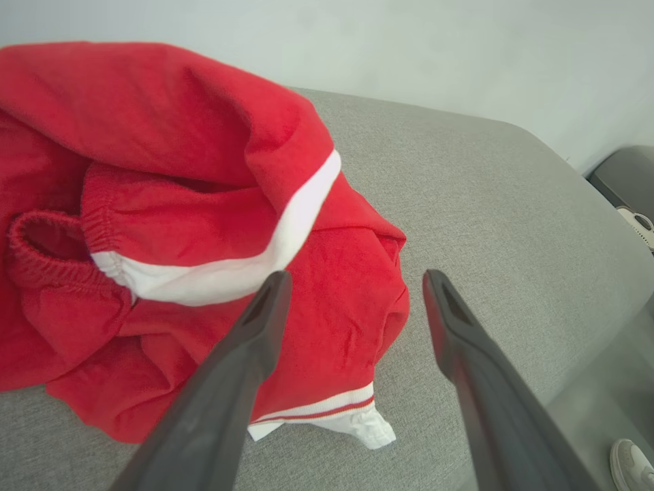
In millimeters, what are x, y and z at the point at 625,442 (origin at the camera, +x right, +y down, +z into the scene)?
(699, 462, 645)

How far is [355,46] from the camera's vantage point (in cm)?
51.0

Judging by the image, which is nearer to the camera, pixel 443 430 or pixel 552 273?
pixel 443 430

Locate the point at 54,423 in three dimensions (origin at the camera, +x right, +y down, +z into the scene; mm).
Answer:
(-134, 87, 167)

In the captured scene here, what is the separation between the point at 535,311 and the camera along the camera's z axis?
31.3 centimetres

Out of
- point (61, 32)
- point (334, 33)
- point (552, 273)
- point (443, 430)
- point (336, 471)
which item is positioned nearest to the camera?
point (336, 471)

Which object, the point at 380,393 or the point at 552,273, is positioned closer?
the point at 380,393

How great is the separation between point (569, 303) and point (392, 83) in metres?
0.443

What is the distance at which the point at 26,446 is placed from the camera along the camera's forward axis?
0.525 feet

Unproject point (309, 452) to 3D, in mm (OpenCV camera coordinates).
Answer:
(-10, 120, 186)

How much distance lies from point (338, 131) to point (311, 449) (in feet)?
1.085

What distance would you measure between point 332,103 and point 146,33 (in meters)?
0.230

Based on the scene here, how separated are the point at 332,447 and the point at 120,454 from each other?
11.1cm

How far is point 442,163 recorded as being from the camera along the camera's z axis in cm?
42.1

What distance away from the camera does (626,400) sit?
29.43 inches

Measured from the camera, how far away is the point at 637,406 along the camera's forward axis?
29.44 inches

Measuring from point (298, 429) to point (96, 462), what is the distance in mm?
100

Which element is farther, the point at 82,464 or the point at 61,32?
the point at 61,32

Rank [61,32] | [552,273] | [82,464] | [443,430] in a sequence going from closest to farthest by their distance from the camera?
[82,464] < [443,430] < [552,273] < [61,32]

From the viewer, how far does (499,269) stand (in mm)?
329

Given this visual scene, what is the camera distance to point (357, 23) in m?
0.486

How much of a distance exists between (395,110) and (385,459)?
1.467ft

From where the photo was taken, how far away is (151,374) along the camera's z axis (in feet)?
0.541
